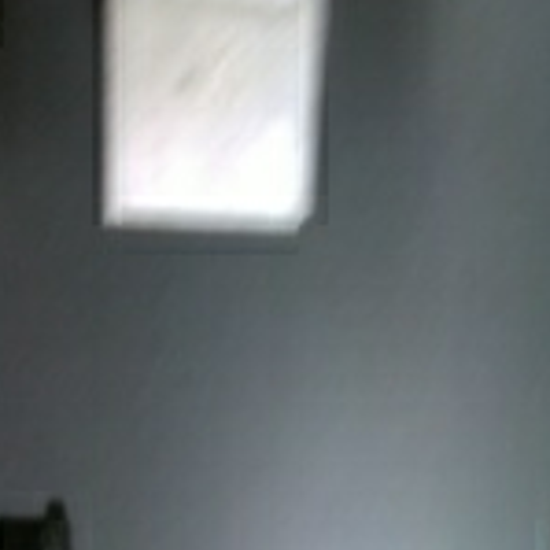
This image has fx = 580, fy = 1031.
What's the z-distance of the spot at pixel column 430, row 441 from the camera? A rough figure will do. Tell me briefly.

Approximately 136 mm.

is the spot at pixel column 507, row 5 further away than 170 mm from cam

no

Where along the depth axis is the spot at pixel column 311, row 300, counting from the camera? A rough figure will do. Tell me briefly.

About 127 mm.

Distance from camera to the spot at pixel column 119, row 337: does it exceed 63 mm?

yes

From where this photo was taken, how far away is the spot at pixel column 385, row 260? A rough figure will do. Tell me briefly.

127 mm, roughly.

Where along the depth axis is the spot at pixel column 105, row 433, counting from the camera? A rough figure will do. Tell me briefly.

Somewhere near 126 mm.

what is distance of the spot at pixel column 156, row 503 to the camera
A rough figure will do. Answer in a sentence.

That's 131 mm.

